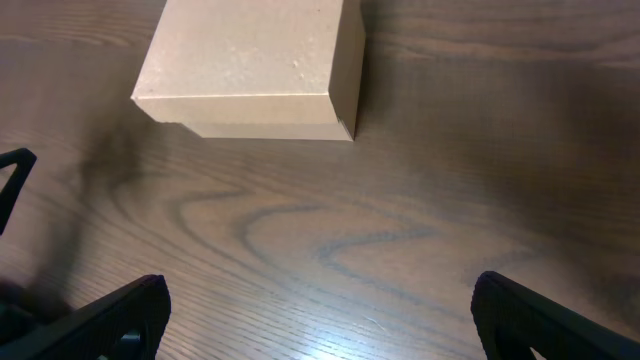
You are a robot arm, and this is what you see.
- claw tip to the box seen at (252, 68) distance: 8.9 inches
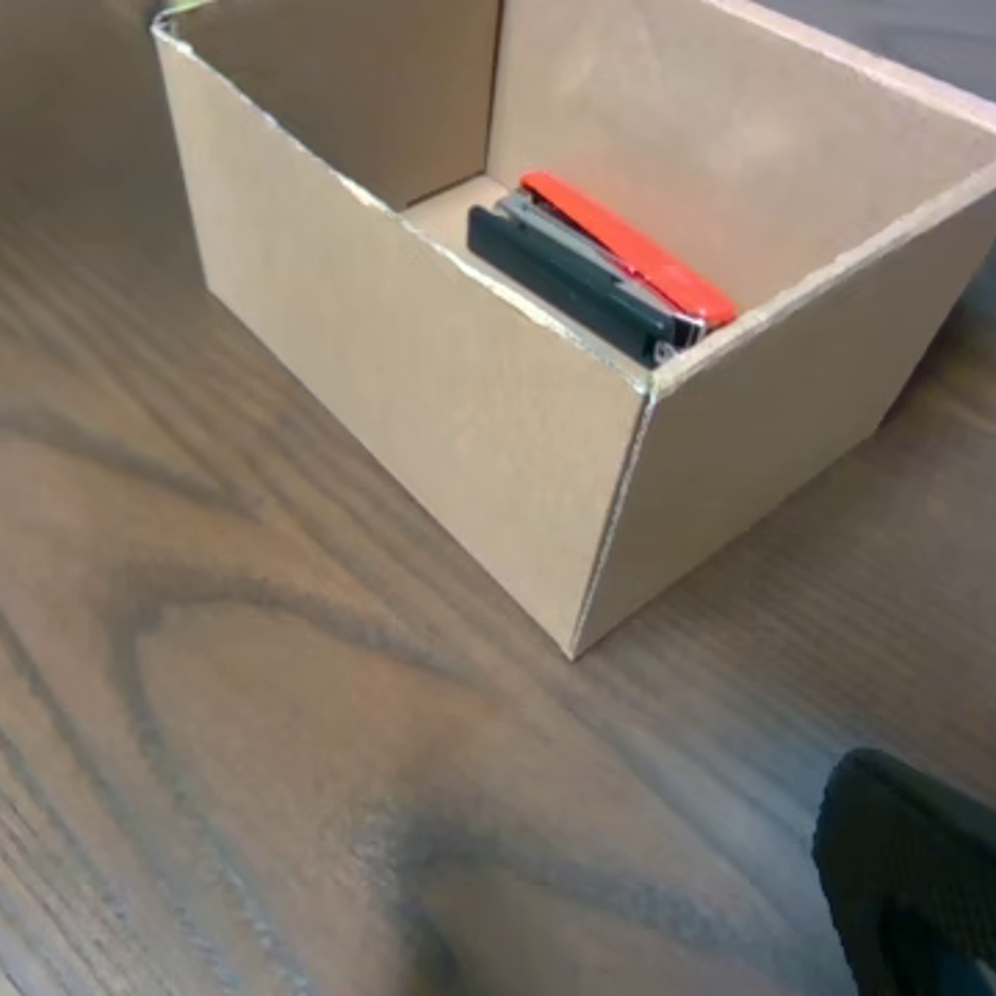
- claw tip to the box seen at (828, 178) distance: 9.3 inches
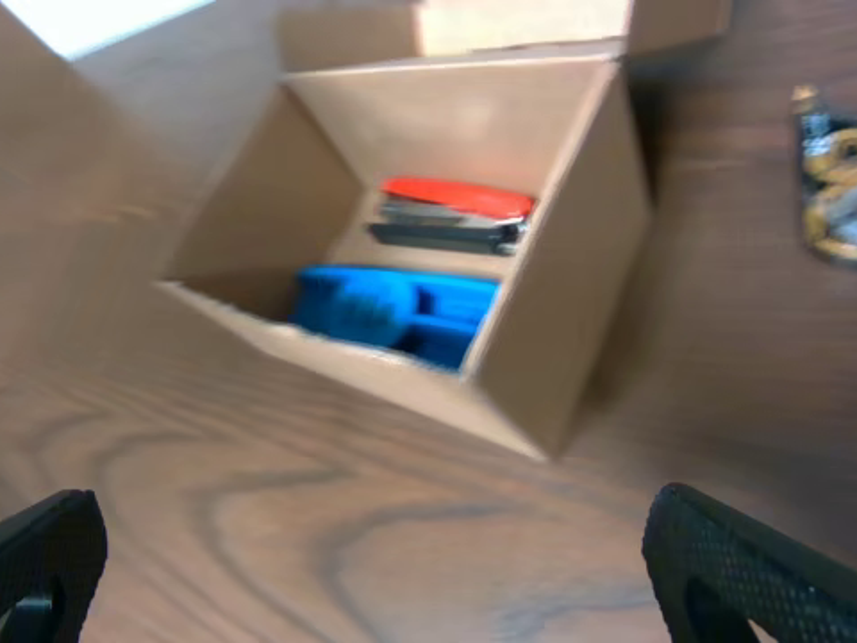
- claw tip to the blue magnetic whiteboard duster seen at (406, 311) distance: 7.9 inches
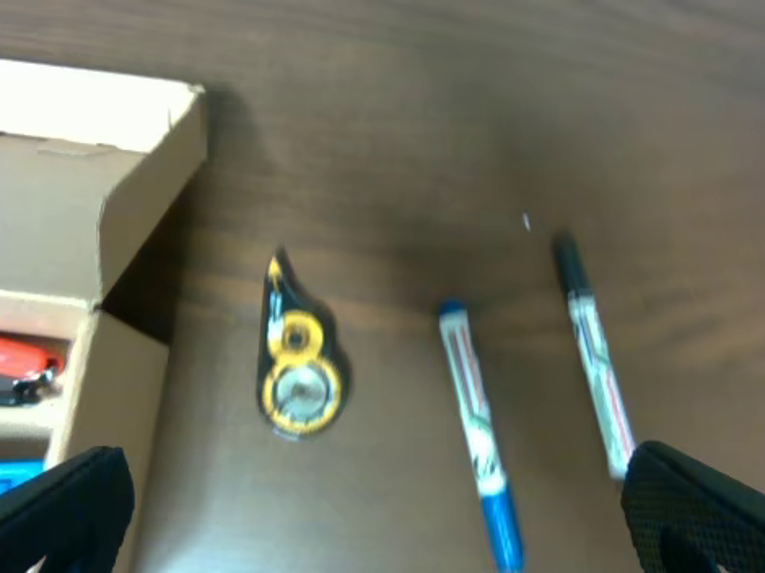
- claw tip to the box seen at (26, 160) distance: 10.6 inches
